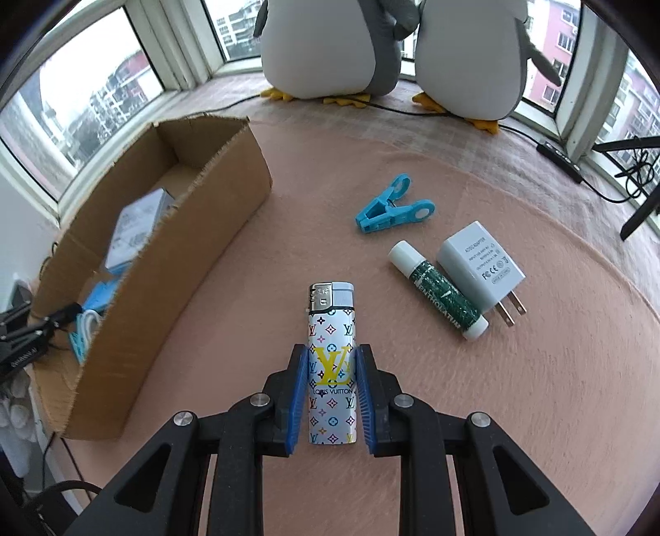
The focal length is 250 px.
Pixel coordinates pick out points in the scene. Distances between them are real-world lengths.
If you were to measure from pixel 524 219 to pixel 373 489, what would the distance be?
8.46 inches

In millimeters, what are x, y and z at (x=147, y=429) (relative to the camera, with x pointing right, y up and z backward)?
(-134, -105, -127)

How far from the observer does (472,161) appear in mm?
187

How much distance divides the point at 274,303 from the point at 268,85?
14.46 inches

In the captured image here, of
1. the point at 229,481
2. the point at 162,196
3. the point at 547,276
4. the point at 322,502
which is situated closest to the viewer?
the point at 229,481

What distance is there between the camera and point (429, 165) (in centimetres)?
18.5

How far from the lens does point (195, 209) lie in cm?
12.5

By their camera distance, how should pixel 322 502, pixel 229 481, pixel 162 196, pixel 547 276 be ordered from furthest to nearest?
1. pixel 162 196
2. pixel 547 276
3. pixel 322 502
4. pixel 229 481

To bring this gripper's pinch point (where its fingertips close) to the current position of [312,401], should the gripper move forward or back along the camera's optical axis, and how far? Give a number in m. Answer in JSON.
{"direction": "back", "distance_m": 0.019}

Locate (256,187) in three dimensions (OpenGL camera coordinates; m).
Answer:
(-0.054, 0.071, -0.168)

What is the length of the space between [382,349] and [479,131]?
0.254 meters

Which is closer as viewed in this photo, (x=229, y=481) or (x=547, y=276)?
(x=229, y=481)

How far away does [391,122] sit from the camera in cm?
21.9

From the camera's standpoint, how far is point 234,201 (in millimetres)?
153

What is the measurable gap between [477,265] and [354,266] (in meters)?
0.074

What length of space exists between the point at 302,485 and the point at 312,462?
0.055ft

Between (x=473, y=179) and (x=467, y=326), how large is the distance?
0.131 meters

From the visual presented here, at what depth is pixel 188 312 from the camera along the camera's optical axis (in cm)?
15.9

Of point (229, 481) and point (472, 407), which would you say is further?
point (472, 407)

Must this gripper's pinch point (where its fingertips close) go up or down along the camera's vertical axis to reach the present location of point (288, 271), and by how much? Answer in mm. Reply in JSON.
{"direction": "up", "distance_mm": 46}

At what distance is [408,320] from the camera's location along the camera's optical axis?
14.0 centimetres

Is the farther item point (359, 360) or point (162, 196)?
point (162, 196)

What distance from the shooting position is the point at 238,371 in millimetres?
139

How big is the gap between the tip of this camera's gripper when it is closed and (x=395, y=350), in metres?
0.034

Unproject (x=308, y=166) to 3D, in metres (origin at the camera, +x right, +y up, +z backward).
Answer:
(-0.019, 0.102, -0.199)

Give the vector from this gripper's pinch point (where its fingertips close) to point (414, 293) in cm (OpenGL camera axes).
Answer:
(4.8, 3.2, -1.6)

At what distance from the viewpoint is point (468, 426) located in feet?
0.203
